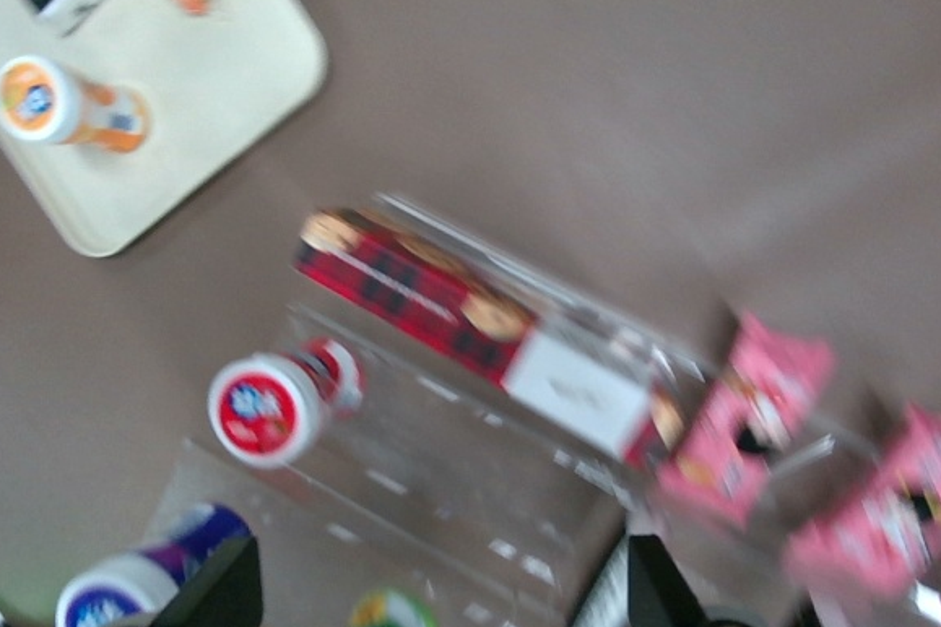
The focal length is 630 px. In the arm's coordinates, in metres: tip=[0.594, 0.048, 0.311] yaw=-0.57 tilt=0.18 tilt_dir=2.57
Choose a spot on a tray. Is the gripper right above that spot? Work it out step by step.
Tray: at (208, 116)
Where the gripper would land: (536, 377)
Error right in the picture ≈ -0.262 m
Error up in the picture ≈ 0.179 m
Picture right, in the arm's axes = (cos(yaw), sin(yaw)) = (cos(-0.57), sin(-0.57)) = (0.842, -0.540)
Picture up, in the arm's axes = (-sin(yaw), cos(yaw)) = (0.540, 0.842)
Move = error right × picture right + error up × picture up = -0.262 × (0.842, -0.540) + 0.179 × (0.540, 0.842) = (-0.124, 0.292) m
Goal = tip + move = (0.594, 0.048) + (-0.124, 0.292) = (0.470, 0.340) m
Distance to move = √((-0.124)² + 0.292²) = 0.317 m
Lined up (within 0.02 m)? 0.317 ≥ 0.02, so no
